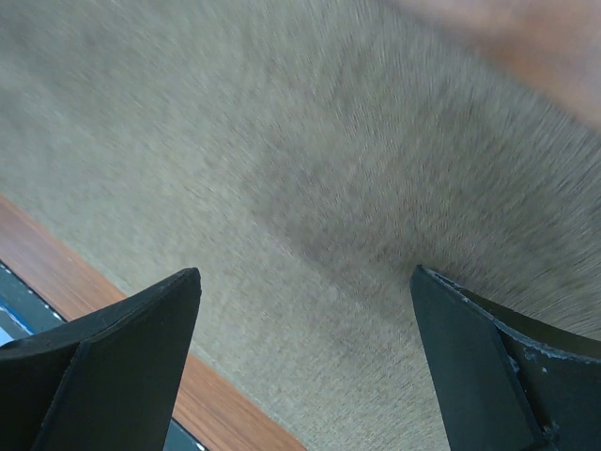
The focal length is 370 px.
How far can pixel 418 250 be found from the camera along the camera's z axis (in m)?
0.15

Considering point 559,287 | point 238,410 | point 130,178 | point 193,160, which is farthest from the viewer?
point 238,410

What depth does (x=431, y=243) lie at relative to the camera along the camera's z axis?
145 mm

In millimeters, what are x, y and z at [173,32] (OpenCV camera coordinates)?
(-58, -86, 158)

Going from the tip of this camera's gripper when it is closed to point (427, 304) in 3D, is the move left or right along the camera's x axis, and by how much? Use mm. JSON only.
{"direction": "right", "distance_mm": 44}

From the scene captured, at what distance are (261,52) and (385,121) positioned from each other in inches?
2.22

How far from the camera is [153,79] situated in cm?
17.3

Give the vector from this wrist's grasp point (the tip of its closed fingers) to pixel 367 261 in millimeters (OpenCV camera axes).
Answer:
(27, -5, 12)

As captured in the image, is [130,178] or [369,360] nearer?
[369,360]

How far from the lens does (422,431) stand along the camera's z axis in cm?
18.9

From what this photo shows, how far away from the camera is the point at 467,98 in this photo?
0.12 metres

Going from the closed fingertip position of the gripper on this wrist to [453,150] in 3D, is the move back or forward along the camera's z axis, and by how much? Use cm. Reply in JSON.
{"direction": "back", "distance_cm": 2.2}

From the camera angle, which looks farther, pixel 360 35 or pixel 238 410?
pixel 238 410

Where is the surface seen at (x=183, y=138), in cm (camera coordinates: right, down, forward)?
(-6.1, -4.5, 18.0)

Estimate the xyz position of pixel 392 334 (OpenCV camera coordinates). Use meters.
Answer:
(0.039, 0.048, 0.171)

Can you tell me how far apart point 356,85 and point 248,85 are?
4.7cm

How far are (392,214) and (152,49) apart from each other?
131mm

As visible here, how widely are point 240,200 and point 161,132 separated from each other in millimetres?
54

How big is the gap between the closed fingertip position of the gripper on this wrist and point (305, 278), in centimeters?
3.2

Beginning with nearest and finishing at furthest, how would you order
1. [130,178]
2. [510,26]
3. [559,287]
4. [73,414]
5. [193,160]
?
[73,414], [510,26], [559,287], [193,160], [130,178]

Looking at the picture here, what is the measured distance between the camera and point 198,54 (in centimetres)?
15.7

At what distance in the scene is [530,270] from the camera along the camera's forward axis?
0.432 feet

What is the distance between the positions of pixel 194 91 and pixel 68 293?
0.24 m

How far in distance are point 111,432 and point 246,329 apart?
13.6 centimetres

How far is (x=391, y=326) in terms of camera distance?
0.17 meters

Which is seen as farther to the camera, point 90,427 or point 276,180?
point 276,180

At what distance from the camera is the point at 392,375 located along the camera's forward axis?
0.18 meters
